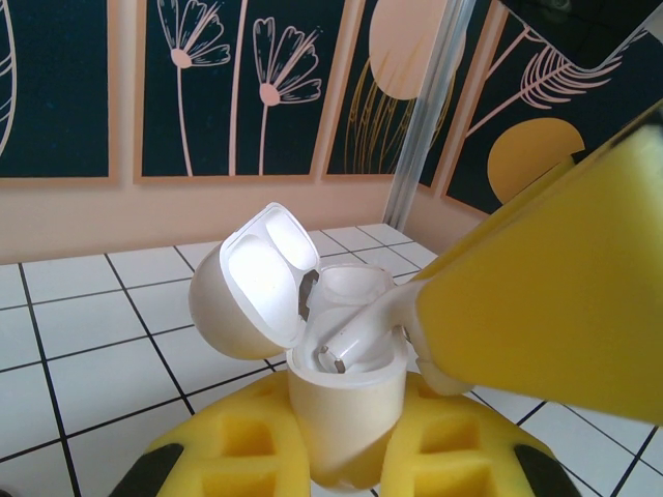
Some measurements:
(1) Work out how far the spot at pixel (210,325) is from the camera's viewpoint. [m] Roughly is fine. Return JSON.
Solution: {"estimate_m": 0.07}
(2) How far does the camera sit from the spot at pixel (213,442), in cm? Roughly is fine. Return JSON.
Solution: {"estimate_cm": 6}
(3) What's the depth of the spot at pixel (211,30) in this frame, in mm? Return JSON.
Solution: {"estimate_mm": 553}
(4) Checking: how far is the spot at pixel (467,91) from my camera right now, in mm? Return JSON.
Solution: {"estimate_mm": 828}
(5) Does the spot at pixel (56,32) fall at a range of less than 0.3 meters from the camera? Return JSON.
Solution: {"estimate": false}
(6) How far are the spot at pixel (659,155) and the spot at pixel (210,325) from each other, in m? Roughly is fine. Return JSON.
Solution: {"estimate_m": 0.06}
